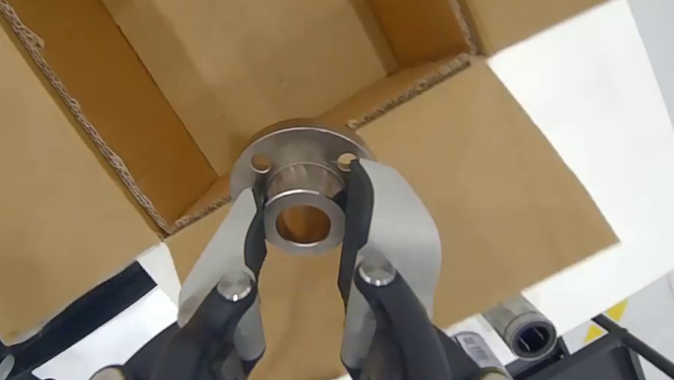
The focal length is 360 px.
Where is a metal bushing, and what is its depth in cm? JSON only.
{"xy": [293, 162], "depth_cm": 13.1}
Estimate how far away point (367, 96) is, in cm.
30.1
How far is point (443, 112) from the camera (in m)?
0.21
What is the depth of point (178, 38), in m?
0.35
